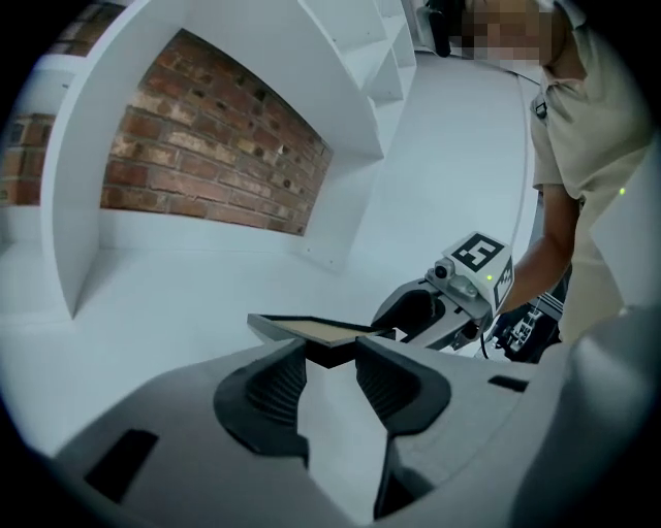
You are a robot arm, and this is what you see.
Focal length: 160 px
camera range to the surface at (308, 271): 56 cm
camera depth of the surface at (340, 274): 68 cm
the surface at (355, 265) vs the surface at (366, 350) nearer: the surface at (366, 350)
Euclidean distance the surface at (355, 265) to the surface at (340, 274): 8 cm
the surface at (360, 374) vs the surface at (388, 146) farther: the surface at (388, 146)
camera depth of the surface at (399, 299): 21 cm
